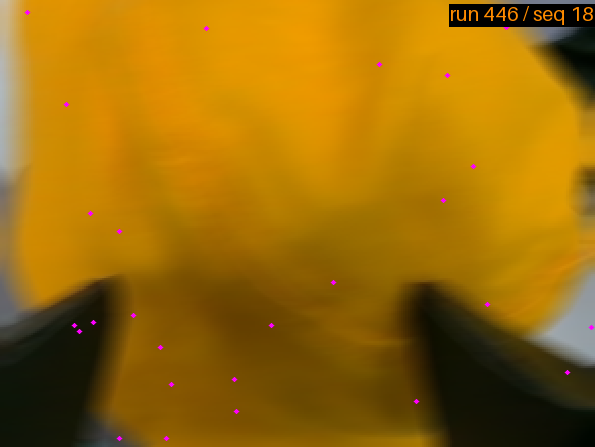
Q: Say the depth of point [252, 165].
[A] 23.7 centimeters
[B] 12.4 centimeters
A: B
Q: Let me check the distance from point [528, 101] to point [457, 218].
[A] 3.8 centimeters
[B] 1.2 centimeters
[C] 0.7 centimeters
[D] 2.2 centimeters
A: A
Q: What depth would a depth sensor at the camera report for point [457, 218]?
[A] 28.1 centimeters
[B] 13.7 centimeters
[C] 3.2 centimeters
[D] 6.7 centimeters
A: B
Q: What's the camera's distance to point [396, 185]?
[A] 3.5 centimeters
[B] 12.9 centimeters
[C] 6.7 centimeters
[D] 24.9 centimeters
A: B
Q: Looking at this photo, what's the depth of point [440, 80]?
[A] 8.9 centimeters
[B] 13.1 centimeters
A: B
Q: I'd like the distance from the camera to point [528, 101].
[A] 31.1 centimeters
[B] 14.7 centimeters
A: B
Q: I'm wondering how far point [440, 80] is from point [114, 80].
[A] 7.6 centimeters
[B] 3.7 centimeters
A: A
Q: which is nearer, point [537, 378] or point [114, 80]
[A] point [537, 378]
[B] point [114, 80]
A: A
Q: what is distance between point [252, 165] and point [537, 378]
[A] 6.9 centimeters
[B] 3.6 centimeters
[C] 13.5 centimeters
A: A
